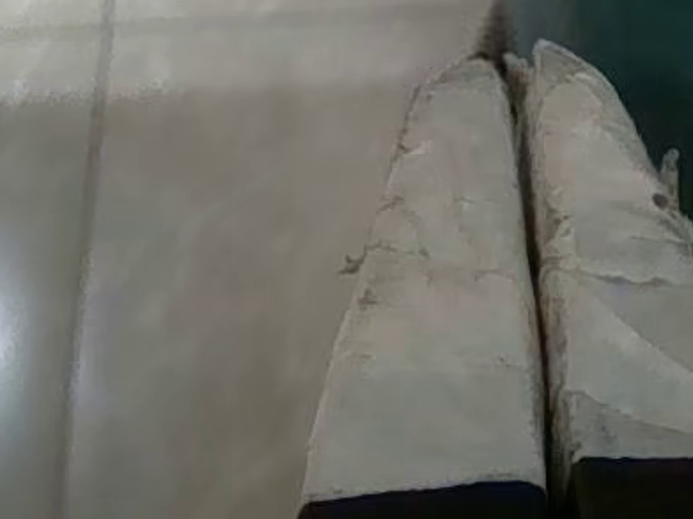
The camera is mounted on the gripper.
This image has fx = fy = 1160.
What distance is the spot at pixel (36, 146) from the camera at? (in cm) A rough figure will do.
90 cm
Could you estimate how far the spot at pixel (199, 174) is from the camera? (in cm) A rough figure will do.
88 cm
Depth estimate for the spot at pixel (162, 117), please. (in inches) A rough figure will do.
36 in
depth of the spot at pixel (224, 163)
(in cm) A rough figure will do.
88 cm
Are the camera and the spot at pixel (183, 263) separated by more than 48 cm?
yes
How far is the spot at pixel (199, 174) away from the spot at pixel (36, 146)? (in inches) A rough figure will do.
5 in
